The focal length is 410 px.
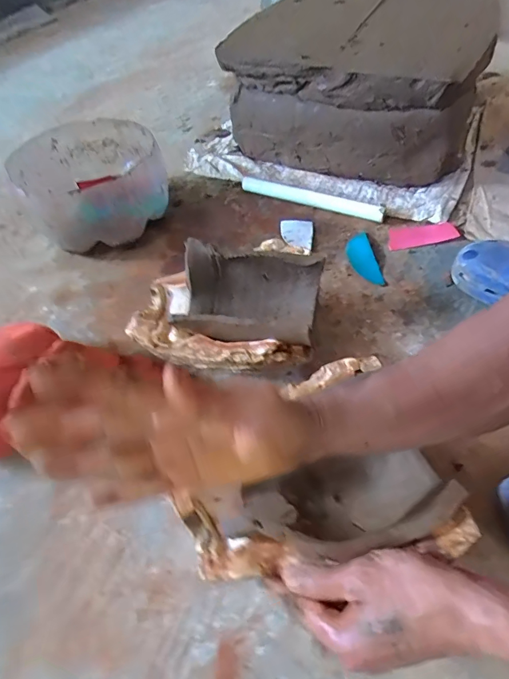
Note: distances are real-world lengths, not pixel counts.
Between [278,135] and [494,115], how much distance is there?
458mm

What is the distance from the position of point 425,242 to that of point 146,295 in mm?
440

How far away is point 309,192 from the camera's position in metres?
0.733

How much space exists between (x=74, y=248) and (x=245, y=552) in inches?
20.91

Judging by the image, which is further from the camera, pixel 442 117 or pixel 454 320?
pixel 442 117

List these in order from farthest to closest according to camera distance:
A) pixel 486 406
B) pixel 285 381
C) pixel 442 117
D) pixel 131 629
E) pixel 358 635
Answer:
pixel 442 117, pixel 285 381, pixel 131 629, pixel 486 406, pixel 358 635

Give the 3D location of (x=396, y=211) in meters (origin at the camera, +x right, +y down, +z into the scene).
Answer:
(0.240, -0.217, 0.687)

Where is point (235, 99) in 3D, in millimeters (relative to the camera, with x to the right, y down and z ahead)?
(-35, -441, 747)

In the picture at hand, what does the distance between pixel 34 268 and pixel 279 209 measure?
1.428 ft

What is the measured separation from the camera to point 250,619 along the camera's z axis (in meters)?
0.363

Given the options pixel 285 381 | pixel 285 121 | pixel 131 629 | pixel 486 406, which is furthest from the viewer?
pixel 285 121

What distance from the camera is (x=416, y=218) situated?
0.670 metres

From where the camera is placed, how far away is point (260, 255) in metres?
0.504

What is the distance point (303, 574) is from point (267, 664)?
4.33 inches

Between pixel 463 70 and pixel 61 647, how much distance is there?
0.833m

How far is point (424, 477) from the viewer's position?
365 millimetres

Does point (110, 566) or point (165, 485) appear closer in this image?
point (165, 485)

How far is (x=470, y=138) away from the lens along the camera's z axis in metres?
0.795

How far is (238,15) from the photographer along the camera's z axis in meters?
1.708

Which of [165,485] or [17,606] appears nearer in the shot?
[165,485]

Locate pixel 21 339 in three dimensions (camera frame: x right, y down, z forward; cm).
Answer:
(-26.2, 0.0, 45.6)

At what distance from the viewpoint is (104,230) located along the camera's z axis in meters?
0.638

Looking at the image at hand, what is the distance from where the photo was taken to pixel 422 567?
26.6 cm
